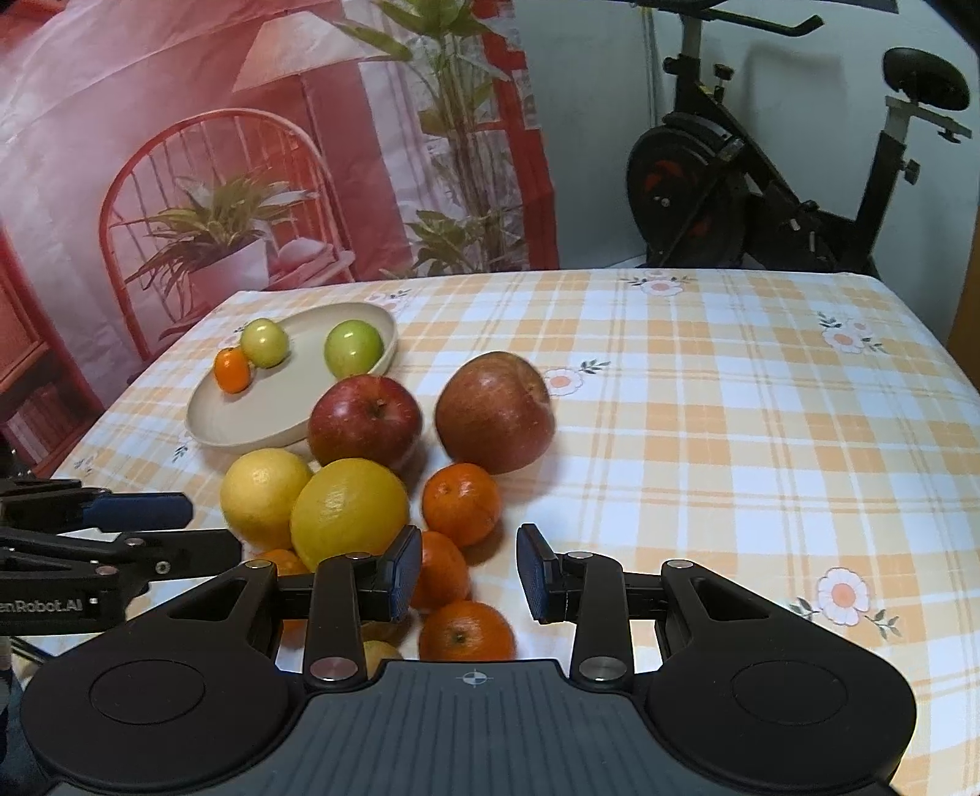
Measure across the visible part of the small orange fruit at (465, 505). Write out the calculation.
Real size ≈ 3.8 cm
Endpoints: (427, 482), (496, 523)
Size in the image = √((496 - 427)² + (523 - 482)²) = 80 px
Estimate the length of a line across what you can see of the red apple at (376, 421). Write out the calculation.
Real size ≈ 6.2 cm
Endpoints: (310, 417), (422, 425)
Size in the image = √((422 - 310)² + (425 - 417)²) = 112 px
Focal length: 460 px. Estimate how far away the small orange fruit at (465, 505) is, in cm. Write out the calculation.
Distance from the camera = focal length × real size / size in the image = 460 × 3.8 / 80 = 21.9 cm
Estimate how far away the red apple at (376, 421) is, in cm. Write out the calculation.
Distance from the camera = focal length × real size / size in the image = 460 × 6.2 / 112 = 25.5 cm
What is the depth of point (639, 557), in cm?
19.4
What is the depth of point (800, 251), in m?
0.825
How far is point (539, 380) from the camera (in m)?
0.233
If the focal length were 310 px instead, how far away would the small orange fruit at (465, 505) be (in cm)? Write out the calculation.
Distance from the camera = focal length × real size / size in the image = 310 × 3.8 / 80 = 14.7 cm
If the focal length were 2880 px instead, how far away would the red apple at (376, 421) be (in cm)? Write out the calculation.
Distance from the camera = focal length × real size / size in the image = 2880 × 6.2 / 112 = 159.4 cm
